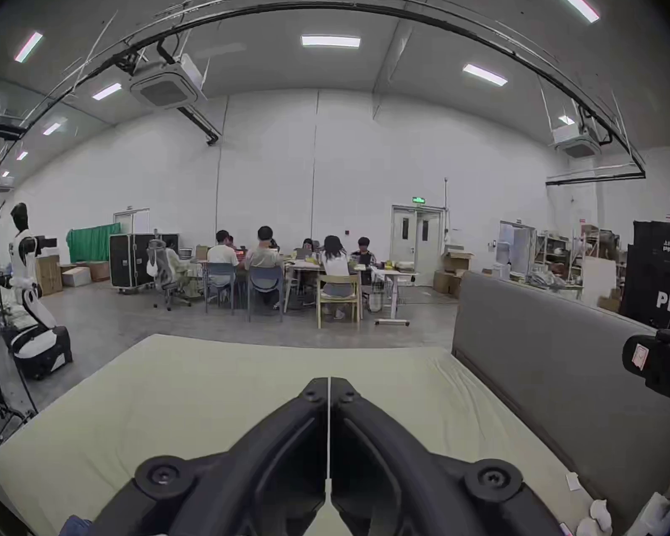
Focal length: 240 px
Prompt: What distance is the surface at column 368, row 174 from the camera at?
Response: approximately 583.3cm

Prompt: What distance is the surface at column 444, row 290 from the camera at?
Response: approximately 554.5cm

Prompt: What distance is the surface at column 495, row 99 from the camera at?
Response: approximately 464.9cm

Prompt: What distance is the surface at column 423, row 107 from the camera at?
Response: approximately 568.7cm

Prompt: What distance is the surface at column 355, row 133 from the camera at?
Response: approximately 568.5cm

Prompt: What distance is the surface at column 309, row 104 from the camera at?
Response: approximately 549.9cm

